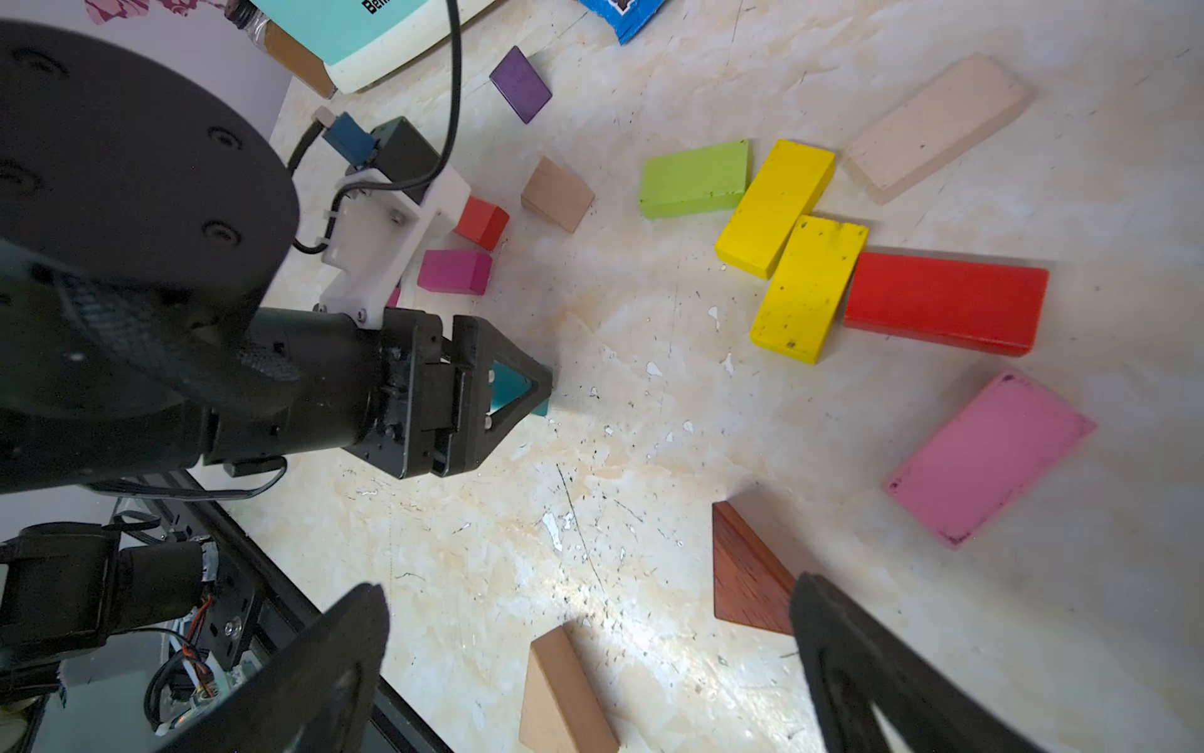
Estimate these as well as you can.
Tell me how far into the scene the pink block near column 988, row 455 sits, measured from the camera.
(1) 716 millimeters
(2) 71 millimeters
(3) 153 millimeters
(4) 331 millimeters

3

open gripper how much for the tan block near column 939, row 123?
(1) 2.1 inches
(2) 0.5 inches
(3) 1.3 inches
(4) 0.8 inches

3

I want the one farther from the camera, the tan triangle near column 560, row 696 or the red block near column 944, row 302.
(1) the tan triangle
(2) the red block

1

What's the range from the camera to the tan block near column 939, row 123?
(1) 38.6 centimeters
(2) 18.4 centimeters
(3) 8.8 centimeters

2

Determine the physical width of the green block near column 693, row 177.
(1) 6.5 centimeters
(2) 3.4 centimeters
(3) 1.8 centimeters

2

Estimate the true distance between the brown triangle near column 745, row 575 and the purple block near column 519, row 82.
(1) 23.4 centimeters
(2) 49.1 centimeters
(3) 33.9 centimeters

3

